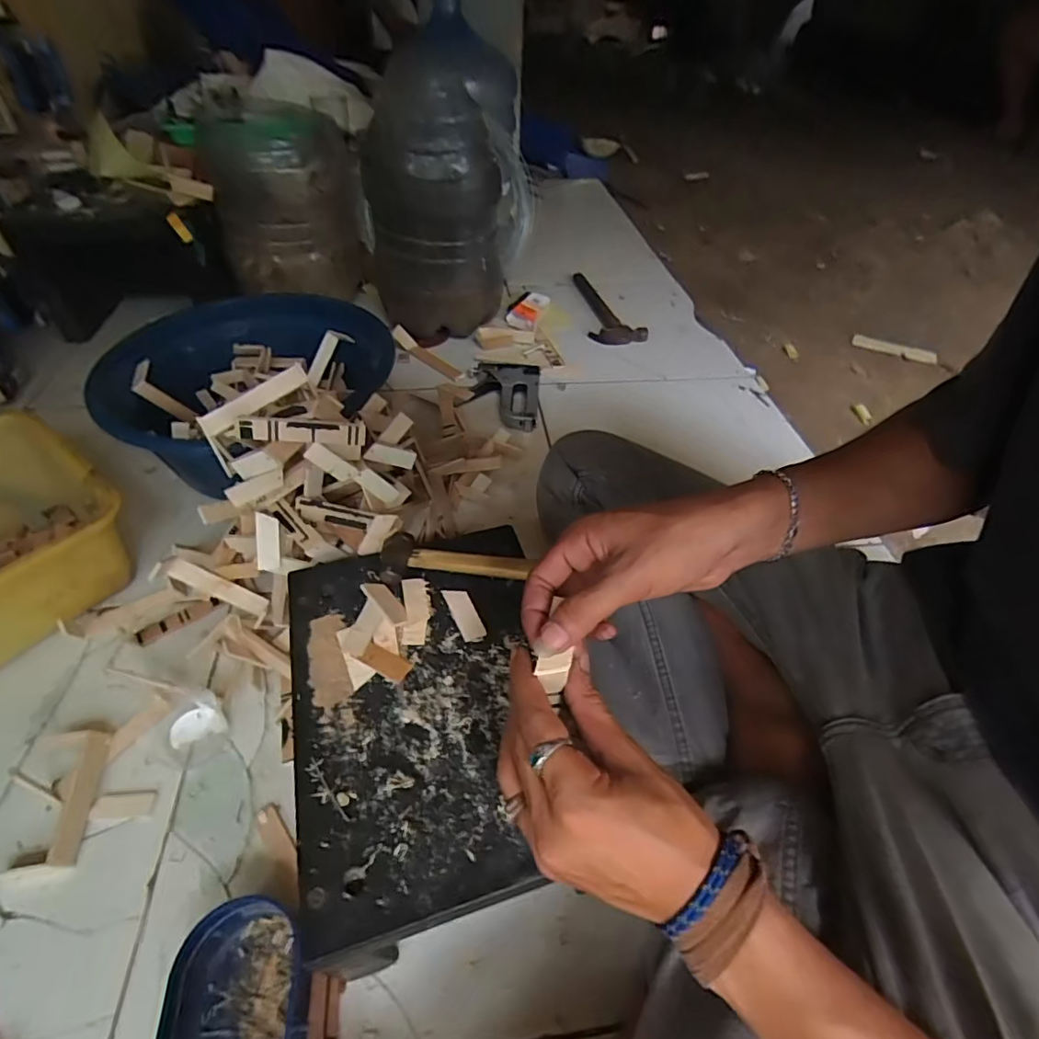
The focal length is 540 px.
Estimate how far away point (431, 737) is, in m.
0.393
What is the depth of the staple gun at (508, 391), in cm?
86.4
